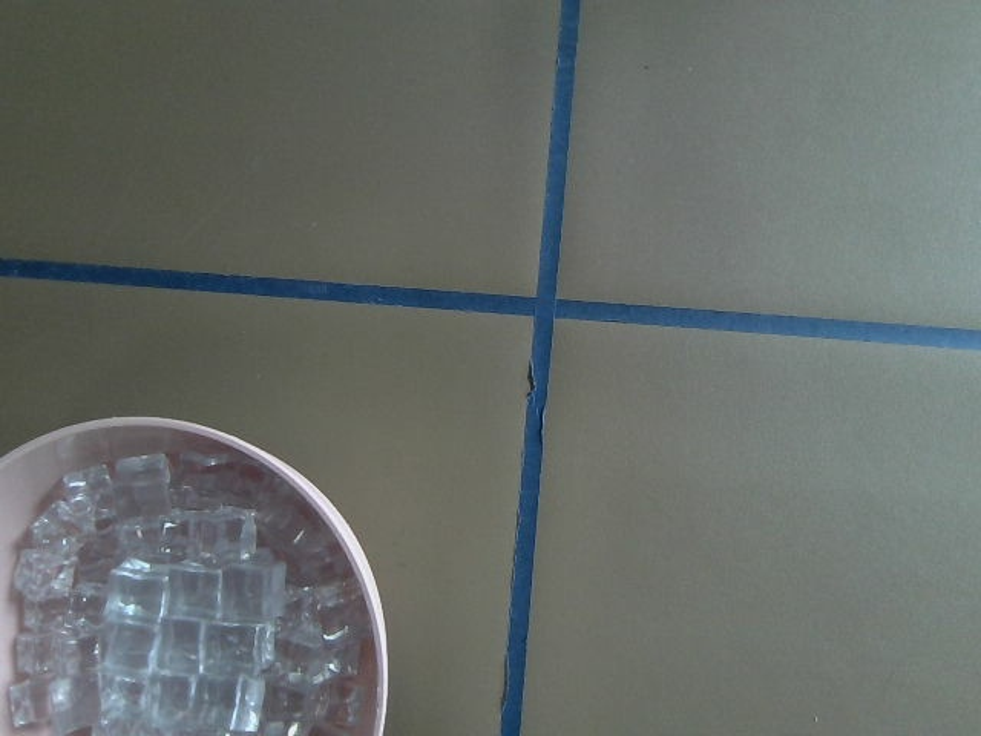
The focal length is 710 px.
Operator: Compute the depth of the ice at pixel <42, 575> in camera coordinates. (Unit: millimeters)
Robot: 327
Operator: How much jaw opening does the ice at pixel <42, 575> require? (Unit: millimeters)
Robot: 26
